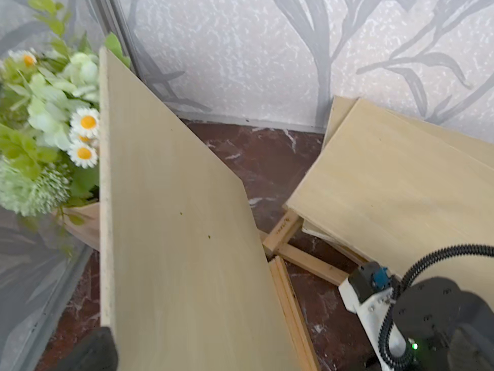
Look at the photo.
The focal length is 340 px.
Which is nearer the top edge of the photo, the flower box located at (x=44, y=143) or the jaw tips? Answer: The flower box located at (x=44, y=143)
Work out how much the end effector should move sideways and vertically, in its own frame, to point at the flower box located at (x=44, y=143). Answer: Left 209 mm; down 43 mm
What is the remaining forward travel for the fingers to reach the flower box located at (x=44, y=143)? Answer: 208 mm
